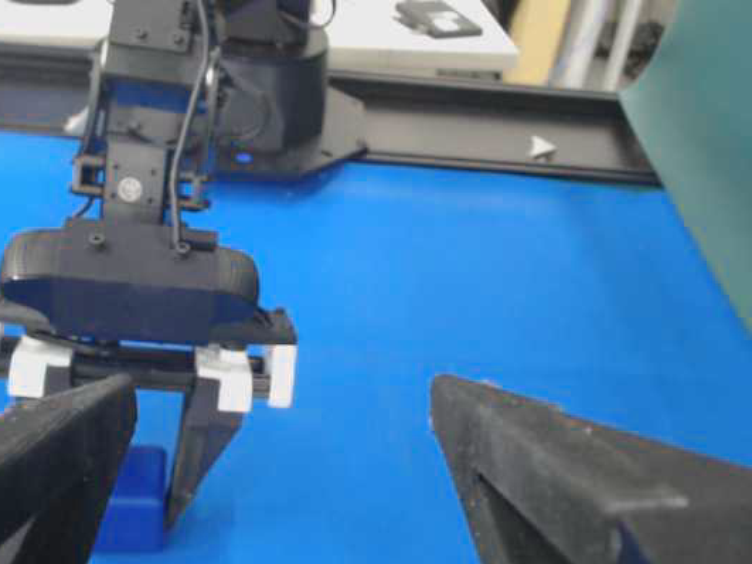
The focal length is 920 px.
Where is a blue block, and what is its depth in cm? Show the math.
Position in the image: (130, 499)
Edges: (129, 552), (135, 446)
Size in the image = √((135 - 129)² + (552 - 446)²) = 106 px
True size ≈ 5.2 cm
Distance = focal length · true size / size in the image = 920 · 5.2 / 106 = 45.1 cm
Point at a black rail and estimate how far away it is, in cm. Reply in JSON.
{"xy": [483, 135], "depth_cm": 84.9}
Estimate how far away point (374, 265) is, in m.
0.66
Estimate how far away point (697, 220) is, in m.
0.73
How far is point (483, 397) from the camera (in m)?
0.13
